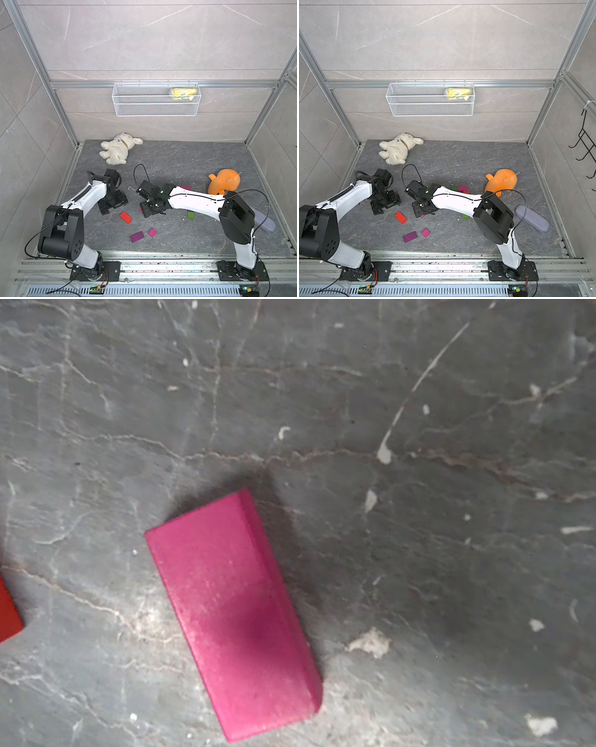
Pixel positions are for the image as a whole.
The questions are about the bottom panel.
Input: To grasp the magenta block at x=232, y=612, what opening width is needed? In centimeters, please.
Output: 3.0
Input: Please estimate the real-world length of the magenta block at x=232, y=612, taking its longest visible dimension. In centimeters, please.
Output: 6.0
